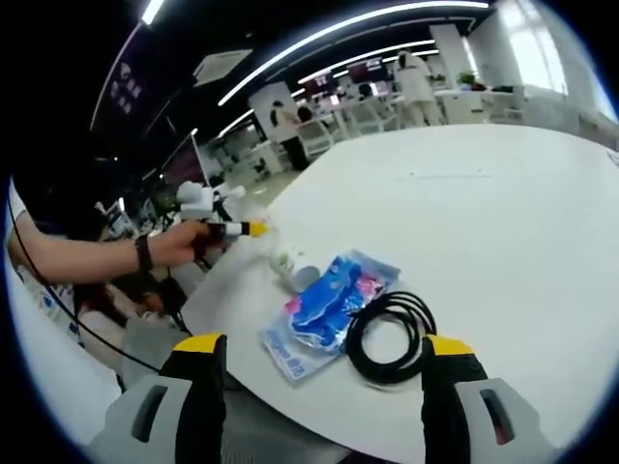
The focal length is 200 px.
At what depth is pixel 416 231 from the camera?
348 millimetres

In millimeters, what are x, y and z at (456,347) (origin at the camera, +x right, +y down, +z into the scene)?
(68, 53, 74)

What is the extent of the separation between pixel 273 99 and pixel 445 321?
16.094ft

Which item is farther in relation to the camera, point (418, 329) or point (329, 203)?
point (329, 203)

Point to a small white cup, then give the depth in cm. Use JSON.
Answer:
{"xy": [290, 266], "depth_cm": 33.1}

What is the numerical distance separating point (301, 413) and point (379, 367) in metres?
0.115

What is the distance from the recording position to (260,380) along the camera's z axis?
9.56 inches

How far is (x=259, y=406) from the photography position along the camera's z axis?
211mm

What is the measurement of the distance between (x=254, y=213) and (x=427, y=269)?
34.8 centimetres

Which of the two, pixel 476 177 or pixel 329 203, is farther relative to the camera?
pixel 329 203

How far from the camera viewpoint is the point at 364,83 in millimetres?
2492

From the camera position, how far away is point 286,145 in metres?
3.048

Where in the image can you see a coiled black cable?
(392, 339)

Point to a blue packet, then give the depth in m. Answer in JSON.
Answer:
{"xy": [328, 304], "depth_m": 0.263}

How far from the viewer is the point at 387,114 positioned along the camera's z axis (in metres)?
2.216

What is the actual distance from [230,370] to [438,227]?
445mm

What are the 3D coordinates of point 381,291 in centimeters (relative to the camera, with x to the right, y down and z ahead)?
(8.4, 6.8, 25.8)

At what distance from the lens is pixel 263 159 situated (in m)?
3.839

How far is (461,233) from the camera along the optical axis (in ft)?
0.964

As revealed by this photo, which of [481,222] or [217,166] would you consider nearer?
[481,222]
